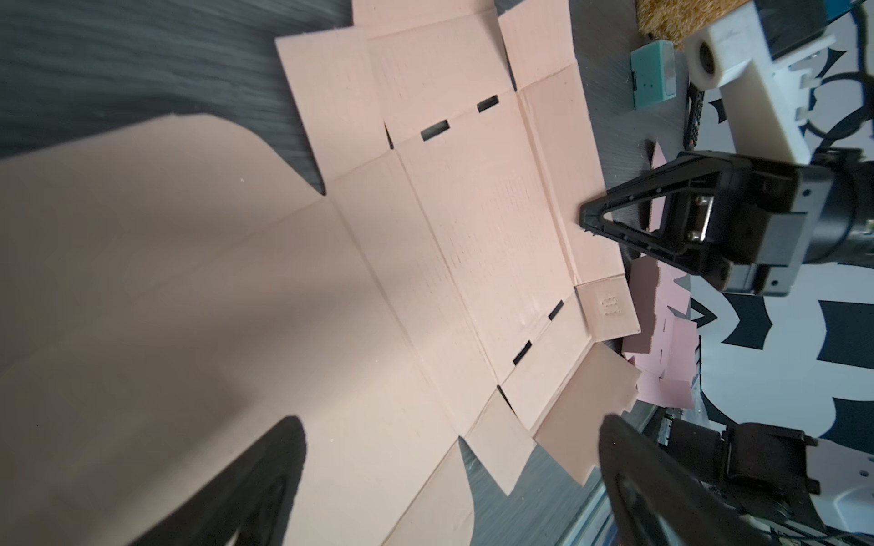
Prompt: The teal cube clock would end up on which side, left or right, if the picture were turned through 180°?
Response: left

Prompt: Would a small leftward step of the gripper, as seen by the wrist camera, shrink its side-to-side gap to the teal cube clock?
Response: no

